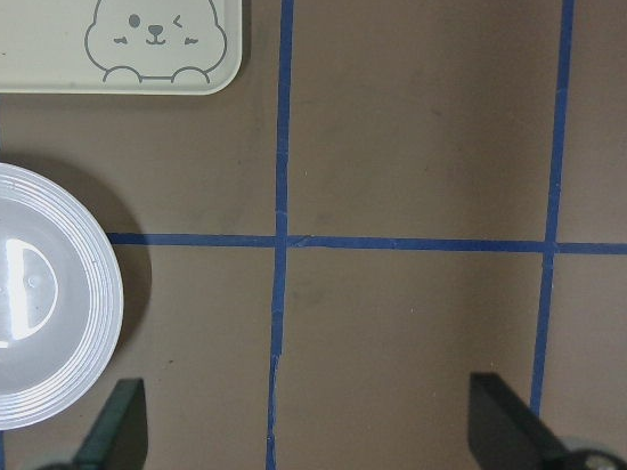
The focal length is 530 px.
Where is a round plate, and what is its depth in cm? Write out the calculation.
Location: (5, 292)
Edge pixels: (10, 165), (10, 429)
Span in pixels = 429 - 165 = 264 px
True span ≈ 22.4 cm
Distance from the camera = focal length * true span / span in pixels = 530 * 22.4 / 264 = 45.0 cm
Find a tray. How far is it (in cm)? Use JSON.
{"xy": [13, 1], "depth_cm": 43.0}
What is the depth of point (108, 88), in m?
0.441
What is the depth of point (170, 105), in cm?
44.5
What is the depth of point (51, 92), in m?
0.440
